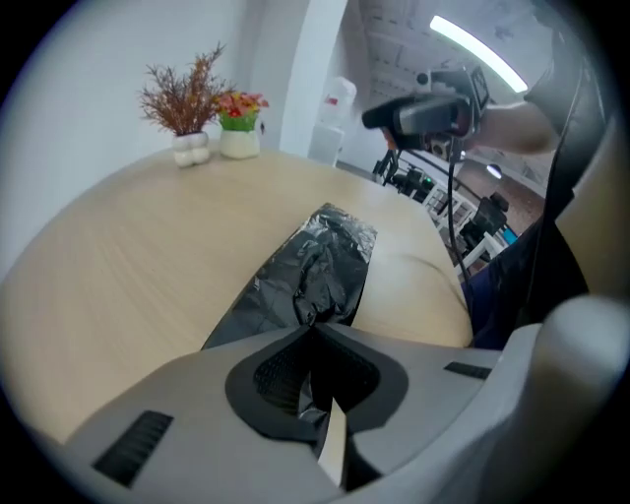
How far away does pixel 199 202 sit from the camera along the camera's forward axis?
0.702 ft

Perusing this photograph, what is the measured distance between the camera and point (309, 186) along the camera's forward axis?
1.071 ft

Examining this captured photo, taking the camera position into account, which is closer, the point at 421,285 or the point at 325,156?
the point at 421,285

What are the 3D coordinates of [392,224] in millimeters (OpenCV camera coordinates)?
(179, -60, 304)

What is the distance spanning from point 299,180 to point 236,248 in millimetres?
242

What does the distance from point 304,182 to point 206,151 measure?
28.0 cm

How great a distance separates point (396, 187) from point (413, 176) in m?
0.354

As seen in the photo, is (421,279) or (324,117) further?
(324,117)

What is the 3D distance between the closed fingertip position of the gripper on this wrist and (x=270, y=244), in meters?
0.120

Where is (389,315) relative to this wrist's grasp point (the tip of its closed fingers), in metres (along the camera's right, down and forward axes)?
(0.085, 0.023, 0.048)

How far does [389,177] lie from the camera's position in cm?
228.5

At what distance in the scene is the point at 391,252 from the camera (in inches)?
9.34

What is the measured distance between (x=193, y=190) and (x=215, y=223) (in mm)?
127

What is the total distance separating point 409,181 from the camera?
80.13 inches

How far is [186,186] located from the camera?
237 mm

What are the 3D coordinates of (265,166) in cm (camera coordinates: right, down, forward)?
(-12.3, -22.6, 35.6)

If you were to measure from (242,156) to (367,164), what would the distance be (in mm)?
3905

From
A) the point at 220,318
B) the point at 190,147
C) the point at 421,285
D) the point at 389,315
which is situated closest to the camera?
the point at 220,318

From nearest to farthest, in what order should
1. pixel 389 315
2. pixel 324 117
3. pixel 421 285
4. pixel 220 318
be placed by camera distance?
pixel 220 318
pixel 389 315
pixel 421 285
pixel 324 117

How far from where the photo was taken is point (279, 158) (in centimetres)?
42.0

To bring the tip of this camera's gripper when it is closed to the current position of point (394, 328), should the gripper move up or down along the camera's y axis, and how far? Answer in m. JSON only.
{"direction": "down", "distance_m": 0.035}

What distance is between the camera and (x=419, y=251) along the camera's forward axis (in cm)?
26.5

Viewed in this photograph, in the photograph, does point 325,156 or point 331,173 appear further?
point 325,156

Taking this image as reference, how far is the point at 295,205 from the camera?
0.263m

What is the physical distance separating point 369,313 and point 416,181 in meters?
2.760

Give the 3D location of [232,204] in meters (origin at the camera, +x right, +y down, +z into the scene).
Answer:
(-0.133, -0.080, 0.228)

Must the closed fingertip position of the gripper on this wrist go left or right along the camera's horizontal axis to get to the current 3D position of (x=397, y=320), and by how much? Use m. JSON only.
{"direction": "right", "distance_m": 0.095}
